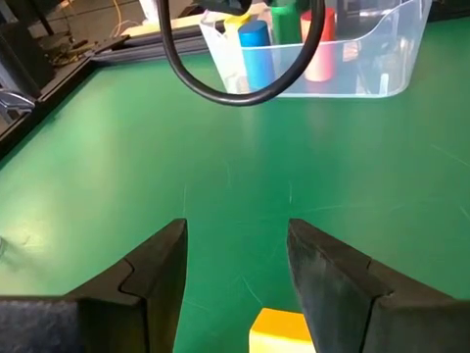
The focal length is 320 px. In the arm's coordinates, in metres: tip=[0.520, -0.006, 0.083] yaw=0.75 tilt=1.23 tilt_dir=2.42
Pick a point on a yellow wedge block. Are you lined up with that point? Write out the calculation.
Yellow wedge block: pixel (282, 328)
Spot straight below the gripper: (271, 323)
Error right in the image ≈ 0.004 m
Error up in the image ≈ -0.003 m
Image right, in the arm's axes = (cos(yaw), sin(yaw)) = (cos(0.75), sin(0.75)) = (0.732, 0.682)
Image up, in the arm's axes = (-sin(yaw), cos(yaw)) = (-0.682, 0.732)
Move = error right × image right + error up × image up = 0.004 × (0.732, 0.682) + (-0.003) × (-0.682, 0.732) = (0.005, 0.001) m
Goal = tip + move = (0.520, -0.006) + (0.005, 0.001) = (0.525, -0.005) m
Length of the move = √(0.005² + 0.001²) = 0.005 m
Lined up (within 0.02 m)? 0.005 < 0.02, so yes
